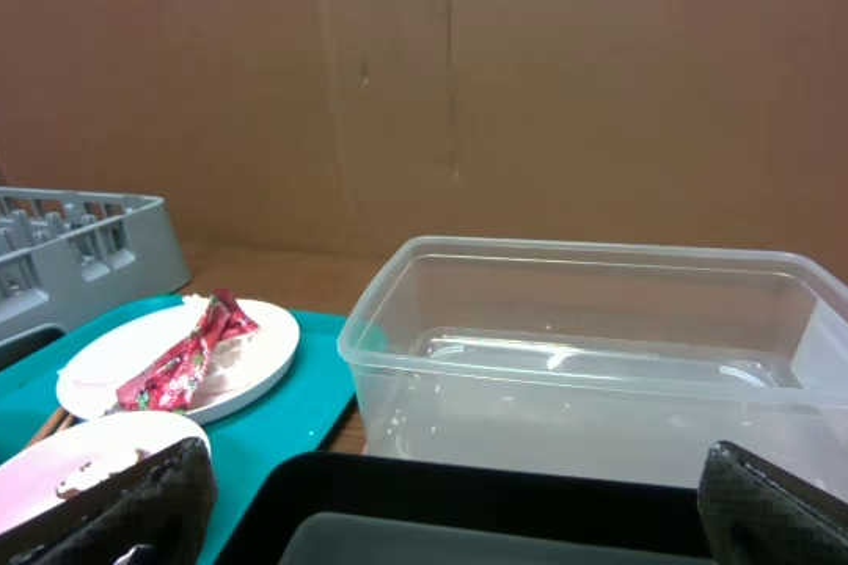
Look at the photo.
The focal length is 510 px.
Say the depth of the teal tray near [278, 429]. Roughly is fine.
38 centimetres
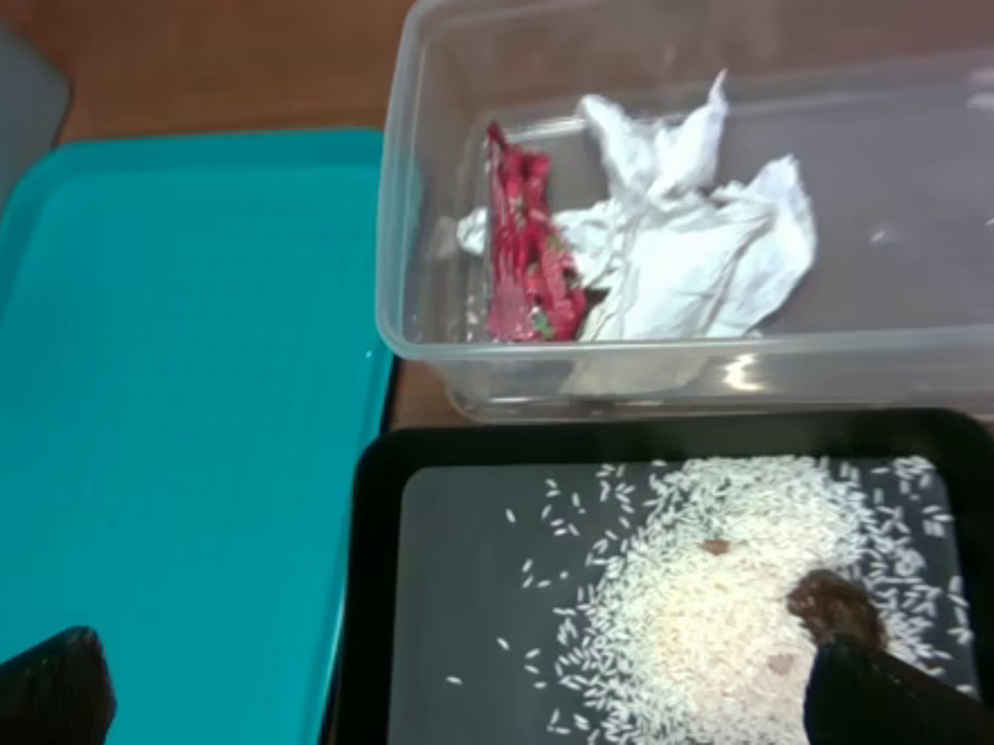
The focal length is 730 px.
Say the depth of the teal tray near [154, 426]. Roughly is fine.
43 centimetres
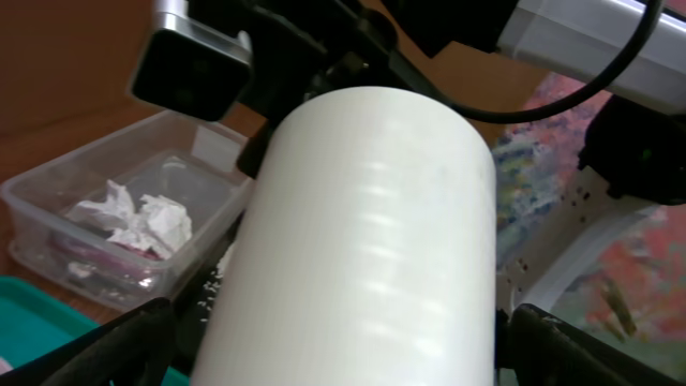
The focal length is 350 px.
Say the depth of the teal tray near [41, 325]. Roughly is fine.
35 centimetres
